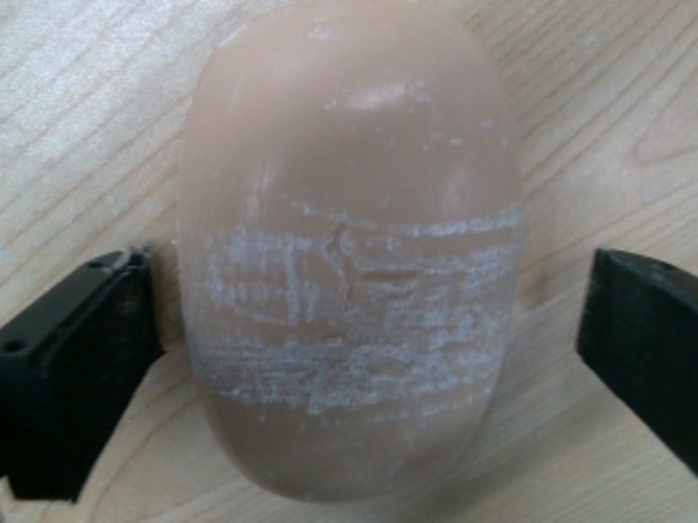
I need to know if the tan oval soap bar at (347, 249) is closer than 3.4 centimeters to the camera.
no
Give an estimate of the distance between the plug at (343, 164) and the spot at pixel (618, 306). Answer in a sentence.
This photo doesn't show any plug.
